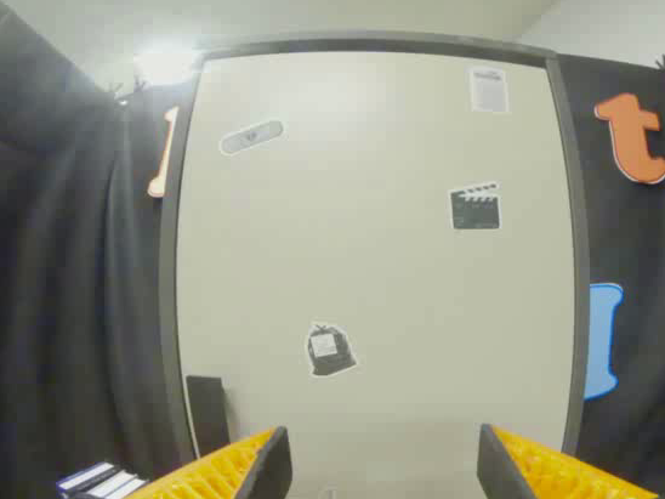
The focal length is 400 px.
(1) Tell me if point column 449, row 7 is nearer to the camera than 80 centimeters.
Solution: no
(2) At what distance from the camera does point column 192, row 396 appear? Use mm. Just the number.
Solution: 261
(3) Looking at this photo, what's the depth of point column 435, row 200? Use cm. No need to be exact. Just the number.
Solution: 29
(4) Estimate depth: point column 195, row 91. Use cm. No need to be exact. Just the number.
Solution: 32
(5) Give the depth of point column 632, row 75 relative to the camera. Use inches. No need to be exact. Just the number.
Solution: 26
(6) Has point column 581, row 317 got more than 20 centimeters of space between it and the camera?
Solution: yes
